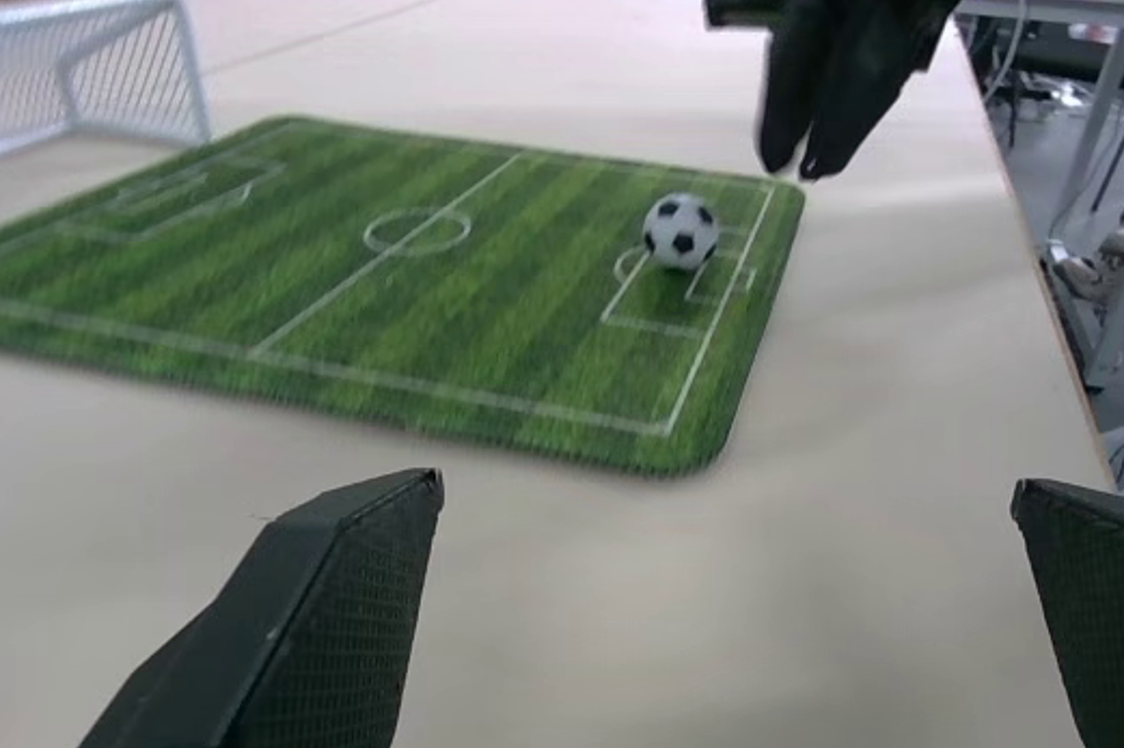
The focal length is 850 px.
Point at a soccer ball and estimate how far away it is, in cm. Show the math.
Location: (680, 223)
Edges: (643, 232), (719, 232)
Span in pixels = 719 − 643 = 76 px
Physical span ≈ 2.2 cm
Distance from the camera = focal length × physical span / span in pixels = 850 × 2.2 / 76 = 24.6 cm
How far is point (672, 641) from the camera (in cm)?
14.1
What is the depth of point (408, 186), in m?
0.300
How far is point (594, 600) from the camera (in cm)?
14.8
